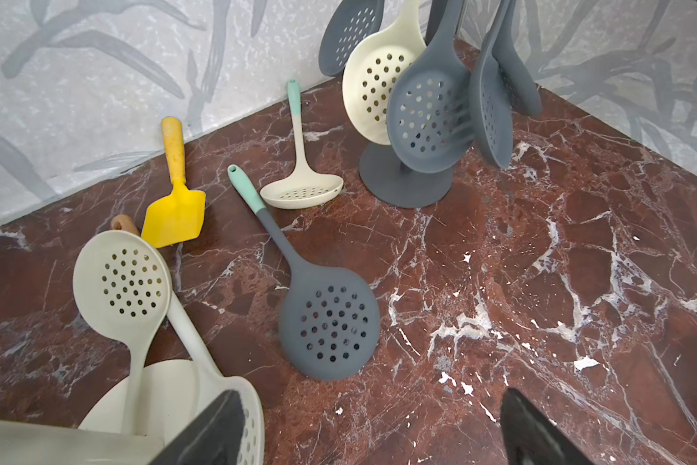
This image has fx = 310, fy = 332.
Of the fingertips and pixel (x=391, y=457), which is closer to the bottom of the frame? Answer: pixel (x=391, y=457)
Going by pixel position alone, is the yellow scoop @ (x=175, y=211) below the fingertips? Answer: no
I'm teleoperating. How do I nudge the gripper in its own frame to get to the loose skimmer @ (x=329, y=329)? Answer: 0.042 m left; 0.122 m down; 0.160 m forward
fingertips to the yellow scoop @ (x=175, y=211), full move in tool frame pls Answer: 0.245 m left; 0.062 m down; 0.287 m forward
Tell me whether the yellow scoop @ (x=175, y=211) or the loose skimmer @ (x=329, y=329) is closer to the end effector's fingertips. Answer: the loose skimmer
